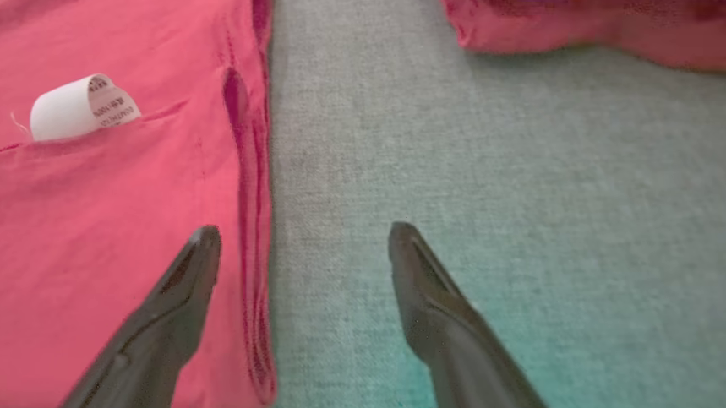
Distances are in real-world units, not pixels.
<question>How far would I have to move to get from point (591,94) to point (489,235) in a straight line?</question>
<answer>2.5 inches</answer>
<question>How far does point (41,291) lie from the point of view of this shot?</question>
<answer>4.6 inches</answer>
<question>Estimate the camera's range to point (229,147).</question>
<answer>4.8 inches</answer>
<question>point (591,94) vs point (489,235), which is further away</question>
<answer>Point (591,94)</answer>
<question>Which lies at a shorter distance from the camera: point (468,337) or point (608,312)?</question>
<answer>Point (468,337)</answer>
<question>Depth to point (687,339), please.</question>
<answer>4.5 inches</answer>
